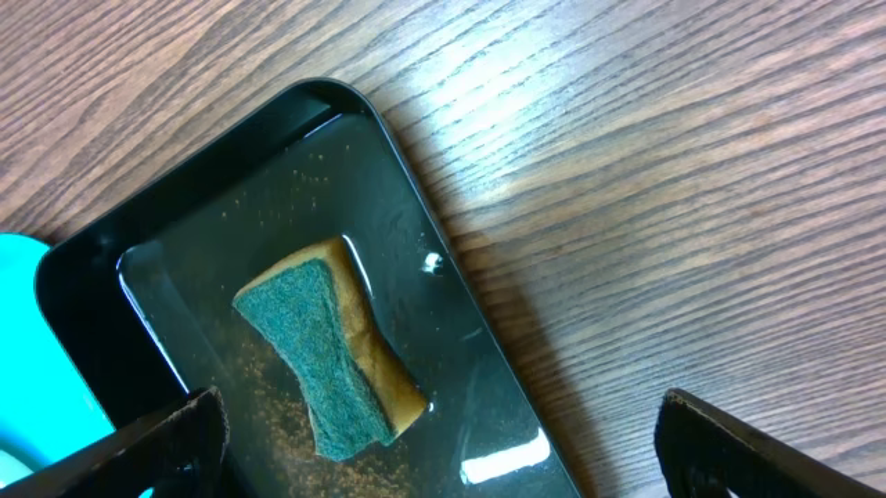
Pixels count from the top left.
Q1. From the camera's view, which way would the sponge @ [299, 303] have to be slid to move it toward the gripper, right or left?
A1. right

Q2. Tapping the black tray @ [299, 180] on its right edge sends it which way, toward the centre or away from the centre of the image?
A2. away from the centre

